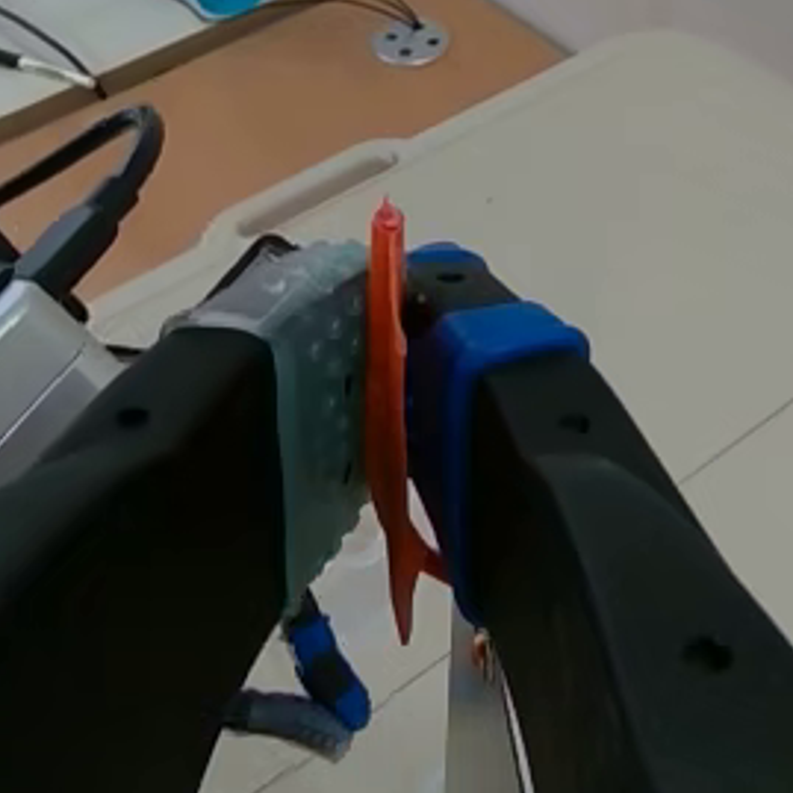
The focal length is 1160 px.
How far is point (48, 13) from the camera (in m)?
1.170
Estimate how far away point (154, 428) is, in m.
0.089
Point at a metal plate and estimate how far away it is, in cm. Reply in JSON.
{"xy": [402, 45], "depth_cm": 112.5}
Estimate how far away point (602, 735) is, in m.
0.066
